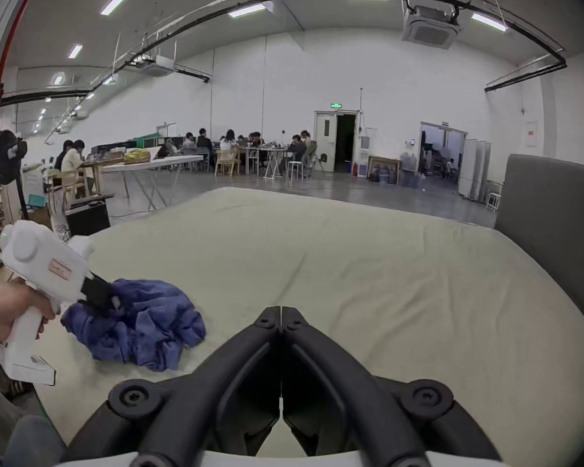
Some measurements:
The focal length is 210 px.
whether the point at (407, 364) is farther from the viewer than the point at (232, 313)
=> No
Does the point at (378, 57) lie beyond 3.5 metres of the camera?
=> Yes
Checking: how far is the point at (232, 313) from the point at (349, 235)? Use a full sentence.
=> As the crow flies, the point at (232, 313) to the point at (349, 235) is 0.55 metres.
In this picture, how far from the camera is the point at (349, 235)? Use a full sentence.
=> In this image, the depth of the point at (349, 235) is roughly 0.81 metres.
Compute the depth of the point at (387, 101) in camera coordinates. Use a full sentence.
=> From the lens, the point at (387, 101) is about 6.01 metres away.
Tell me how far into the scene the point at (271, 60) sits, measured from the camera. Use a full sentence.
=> Judging by eye, the point at (271, 60) is 6.44 metres from the camera.
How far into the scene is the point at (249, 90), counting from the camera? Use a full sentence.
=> The point at (249, 90) appears at a camera distance of 7.17 metres.
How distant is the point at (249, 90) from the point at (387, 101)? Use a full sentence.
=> A straight line from the point at (387, 101) to the point at (249, 90) would be 5.27 metres long.
